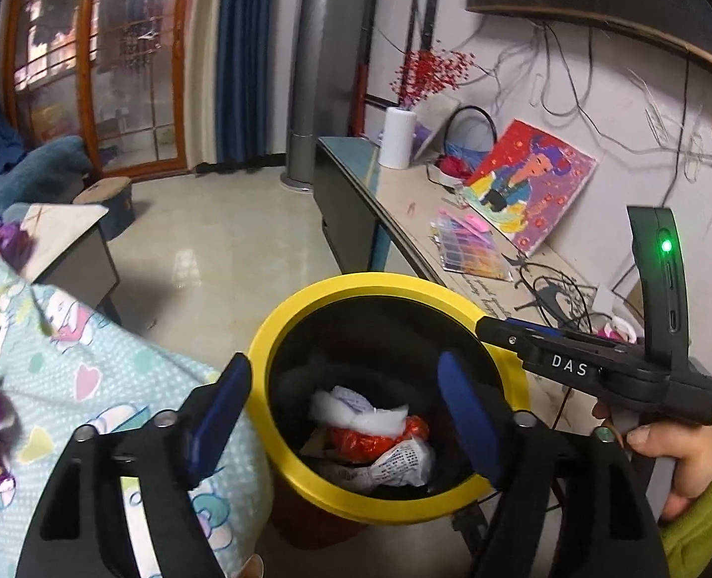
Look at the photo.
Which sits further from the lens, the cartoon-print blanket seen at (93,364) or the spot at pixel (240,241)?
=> It's the spot at pixel (240,241).
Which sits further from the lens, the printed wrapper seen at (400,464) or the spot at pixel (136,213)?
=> It's the spot at pixel (136,213).
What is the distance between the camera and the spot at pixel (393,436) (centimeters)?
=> 38.8 centimeters.
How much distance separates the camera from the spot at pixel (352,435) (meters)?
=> Its depth is about 0.393 meters.
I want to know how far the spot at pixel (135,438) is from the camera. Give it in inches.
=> Maybe 2.4 inches.
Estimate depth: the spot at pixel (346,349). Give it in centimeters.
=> 40.4 centimeters.
